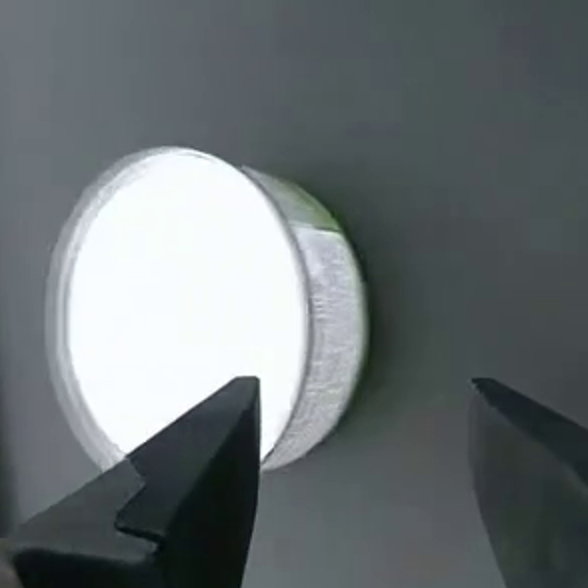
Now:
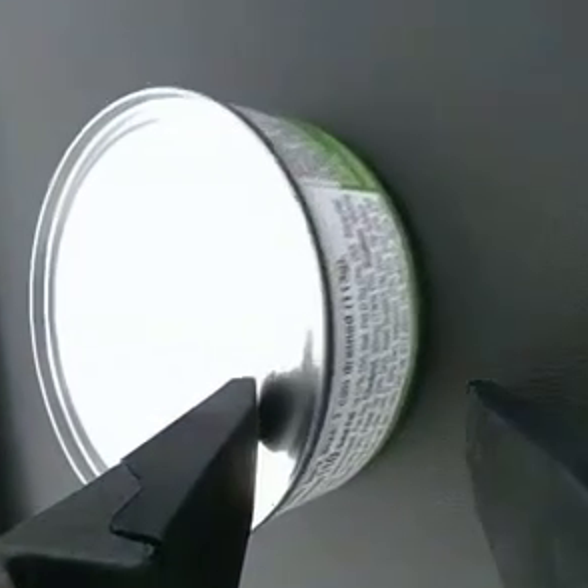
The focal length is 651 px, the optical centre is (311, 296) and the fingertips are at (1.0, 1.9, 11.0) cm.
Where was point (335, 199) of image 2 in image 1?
[310, 238]
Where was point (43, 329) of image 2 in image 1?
[56, 344]
